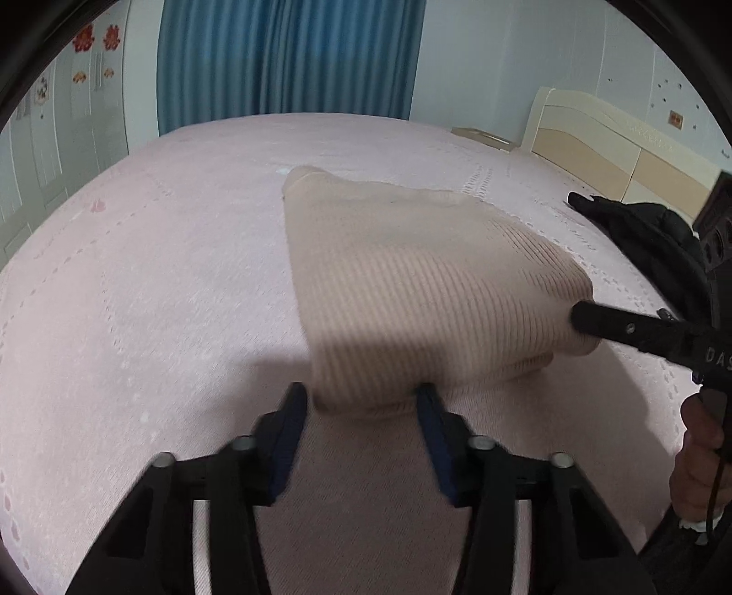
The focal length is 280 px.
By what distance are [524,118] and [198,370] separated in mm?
2362

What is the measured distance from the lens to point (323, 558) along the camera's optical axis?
89 mm

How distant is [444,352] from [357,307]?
0.140 ft

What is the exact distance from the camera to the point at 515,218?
39.0cm

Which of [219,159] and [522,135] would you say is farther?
[522,135]

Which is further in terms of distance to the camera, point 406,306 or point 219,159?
point 219,159

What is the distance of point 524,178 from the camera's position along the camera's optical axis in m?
0.679

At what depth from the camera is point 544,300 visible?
13.2 cm

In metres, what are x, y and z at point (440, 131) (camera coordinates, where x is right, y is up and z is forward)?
(0.393, 0.904, 1.120)

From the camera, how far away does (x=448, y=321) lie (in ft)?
0.392

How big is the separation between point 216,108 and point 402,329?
2208mm

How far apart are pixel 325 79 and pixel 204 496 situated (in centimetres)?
219.0

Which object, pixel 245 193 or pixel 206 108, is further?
pixel 206 108

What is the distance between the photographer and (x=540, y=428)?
142 mm

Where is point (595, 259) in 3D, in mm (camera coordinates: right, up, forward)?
(410, 101, 356)

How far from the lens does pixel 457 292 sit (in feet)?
0.404

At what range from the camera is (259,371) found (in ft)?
0.506

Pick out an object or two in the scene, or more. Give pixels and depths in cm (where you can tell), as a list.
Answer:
- black garment (641, 234)
- blue curtain (284, 60)
- beige ribbed knit garment (412, 293): 12.3 cm
- cream headboard (618, 133)
- pink bedspread (137, 298): 18.3 cm
